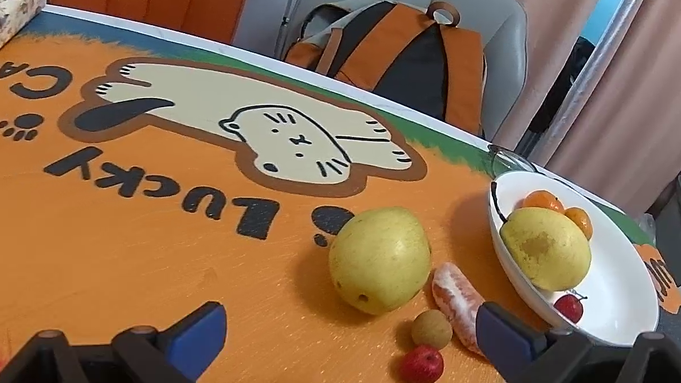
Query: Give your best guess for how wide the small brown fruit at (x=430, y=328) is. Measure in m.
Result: About 0.026 m.
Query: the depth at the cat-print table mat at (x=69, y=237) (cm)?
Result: The depth is 22.6 cm.
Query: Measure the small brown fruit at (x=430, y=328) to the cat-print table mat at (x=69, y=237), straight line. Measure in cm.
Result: About 23.4 cm.
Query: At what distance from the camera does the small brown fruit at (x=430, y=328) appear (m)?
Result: Somewhere near 0.248 m.
